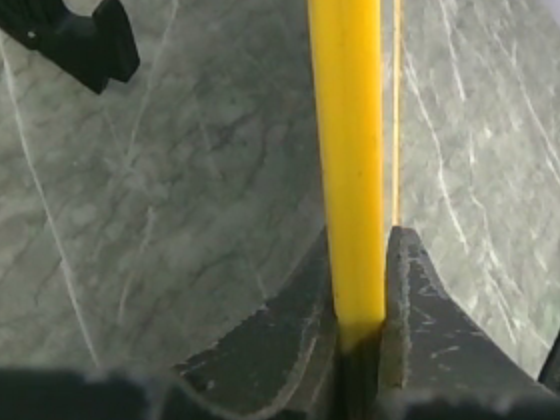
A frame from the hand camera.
How far is the surface at column 235, row 381 from where the picture was taken? Give it in meters.

0.078 meters

Distance of the surface at column 231, row 355 from the lens? Give it in meters.

0.088 meters

How far do you reckon the surface at column 199, row 375 is from the surface at column 21, row 23? Give it in meters.

0.232 meters

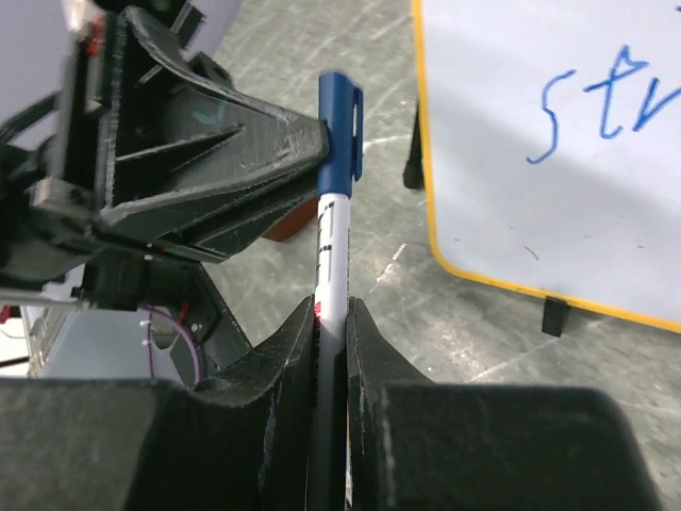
How far is the surface at column 619, row 169 from where the picture was taken? Give it in meters.

0.225 meters

Distance of the surface at column 422, row 268 from the lens? Give it in meters.

0.374 meters

How far do you reckon the surface at column 199, row 228 is from the surface at column 78, row 244? Give it in meters.

0.080 meters

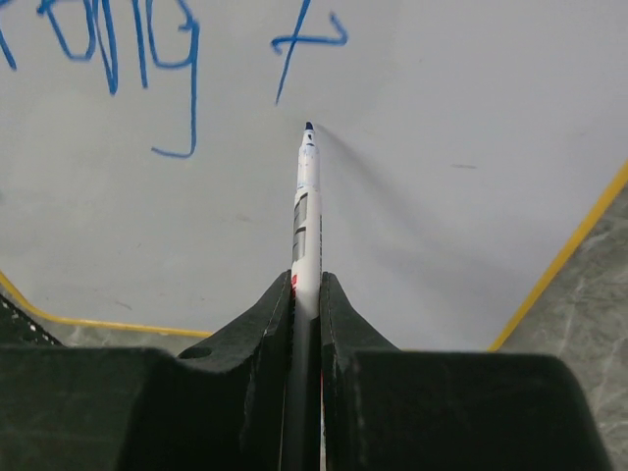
How far is the surface at column 553, row 299 from where the picture was taken? Give it in meters.

0.280 meters

Distance of the surface at column 112, row 188 from the lens? Give it in meters.

0.198 meters

How far do you reckon the surface at column 613, row 136 is from the surface at column 112, row 188? Give it in meters.

0.232 meters

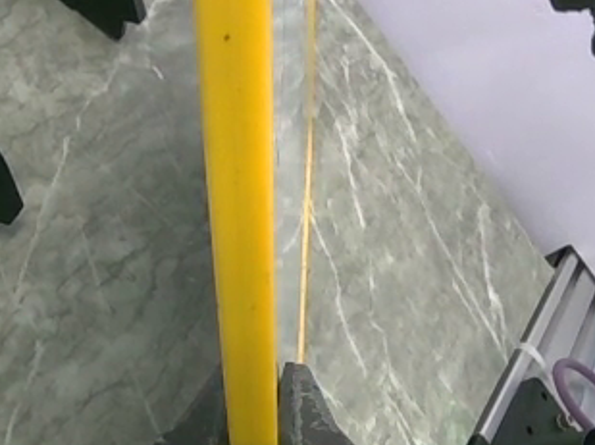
How far is the surface at column 247, row 287 from where the picture was taken? Give it in meters.

0.080 meters

Distance of the surface at column 128, row 160 from the lens? Give it in meters.

0.374 meters

How far do you reckon the surface at column 384, row 22 is from the surface at column 128, row 160? Give it in meters.

0.337 meters

